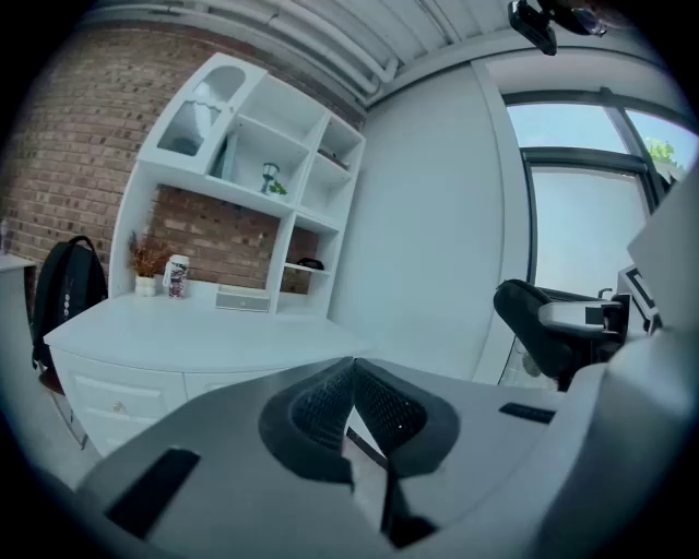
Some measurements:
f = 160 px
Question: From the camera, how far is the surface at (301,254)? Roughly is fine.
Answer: Approx. 43 in.

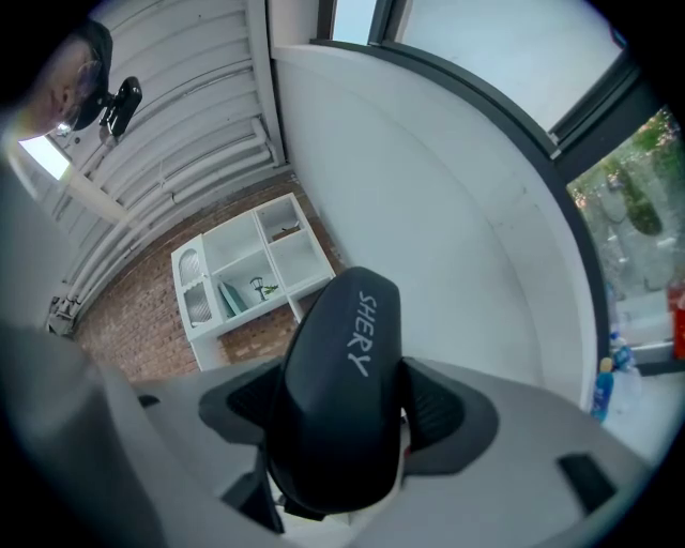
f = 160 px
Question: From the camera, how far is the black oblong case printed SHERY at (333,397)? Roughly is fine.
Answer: Approx. 3 in.

